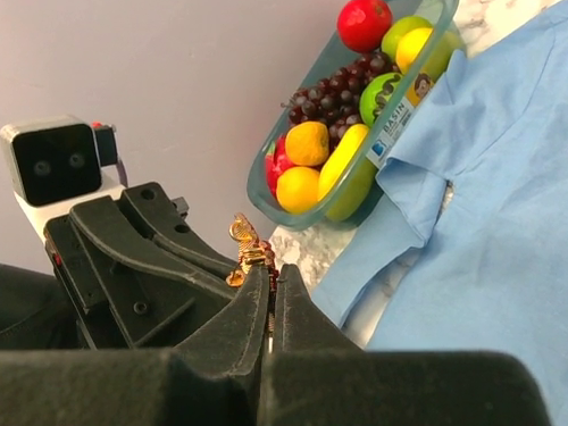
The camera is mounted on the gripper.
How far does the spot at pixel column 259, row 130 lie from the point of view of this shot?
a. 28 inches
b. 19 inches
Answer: a
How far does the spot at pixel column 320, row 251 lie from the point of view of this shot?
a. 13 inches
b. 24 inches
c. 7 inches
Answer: b
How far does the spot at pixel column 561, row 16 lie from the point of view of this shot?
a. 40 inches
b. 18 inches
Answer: b
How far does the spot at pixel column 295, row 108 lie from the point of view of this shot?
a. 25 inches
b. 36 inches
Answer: a
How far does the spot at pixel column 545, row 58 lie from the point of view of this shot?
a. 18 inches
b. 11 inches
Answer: a
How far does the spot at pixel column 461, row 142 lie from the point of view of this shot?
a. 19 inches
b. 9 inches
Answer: a
